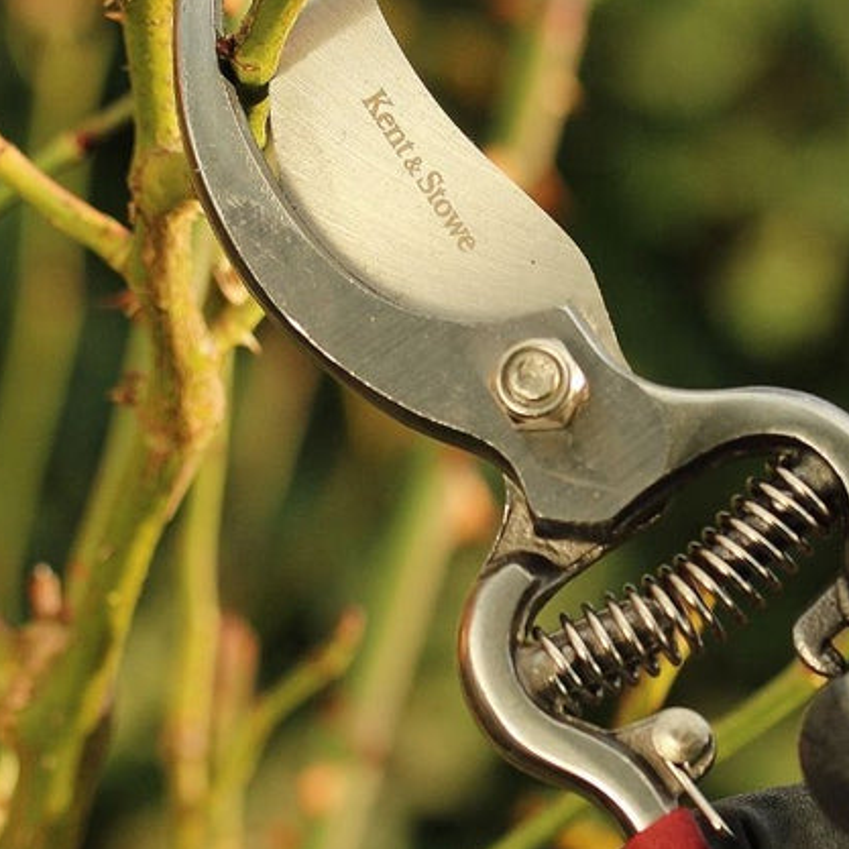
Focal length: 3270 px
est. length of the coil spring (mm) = 40
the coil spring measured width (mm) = 10
